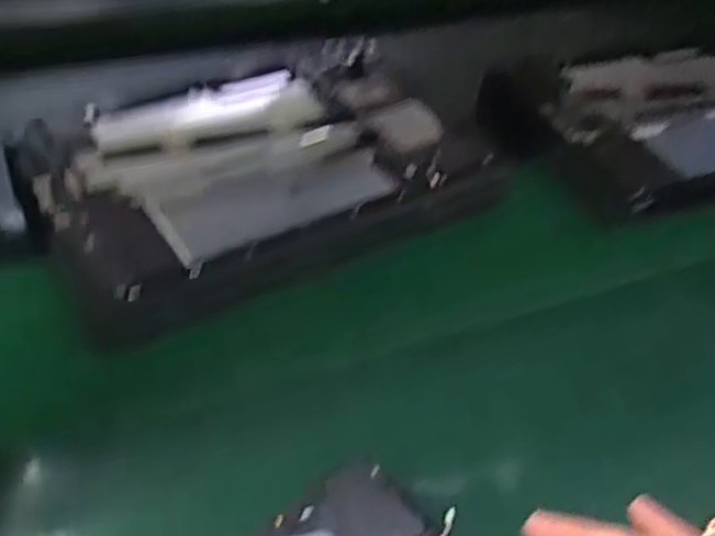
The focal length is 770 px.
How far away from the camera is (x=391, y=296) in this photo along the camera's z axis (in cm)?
39.6

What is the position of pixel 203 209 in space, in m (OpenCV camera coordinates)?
(-0.078, -0.030, 0.388)

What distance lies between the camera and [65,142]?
0.412 meters

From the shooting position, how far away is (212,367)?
0.332 metres

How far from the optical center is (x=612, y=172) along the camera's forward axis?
1.480 feet

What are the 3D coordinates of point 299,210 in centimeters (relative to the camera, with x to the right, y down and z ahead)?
(-3.0, -3.0, 39.9)

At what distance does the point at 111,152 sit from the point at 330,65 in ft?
0.538

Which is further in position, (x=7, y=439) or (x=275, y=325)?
(x=275, y=325)

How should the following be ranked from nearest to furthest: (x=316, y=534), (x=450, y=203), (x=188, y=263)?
(x=316, y=534) → (x=188, y=263) → (x=450, y=203)

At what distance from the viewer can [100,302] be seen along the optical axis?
1.107 feet

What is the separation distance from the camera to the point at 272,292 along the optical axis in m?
0.369

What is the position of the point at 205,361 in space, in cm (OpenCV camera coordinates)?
(-6.6, 4.1, 33.2)

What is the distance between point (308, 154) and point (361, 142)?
3.5cm

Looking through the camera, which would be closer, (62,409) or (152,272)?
(62,409)

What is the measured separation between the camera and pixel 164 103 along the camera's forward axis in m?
0.451

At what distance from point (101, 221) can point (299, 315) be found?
10.7 cm

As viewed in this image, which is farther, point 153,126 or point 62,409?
point 153,126

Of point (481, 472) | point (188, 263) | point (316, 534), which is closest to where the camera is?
point (316, 534)

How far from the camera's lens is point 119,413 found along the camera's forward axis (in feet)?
1.015

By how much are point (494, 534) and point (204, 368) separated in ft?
0.449

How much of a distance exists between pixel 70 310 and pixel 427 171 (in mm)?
203

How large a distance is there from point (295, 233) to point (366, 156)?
0.245 ft

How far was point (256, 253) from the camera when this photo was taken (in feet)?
1.231
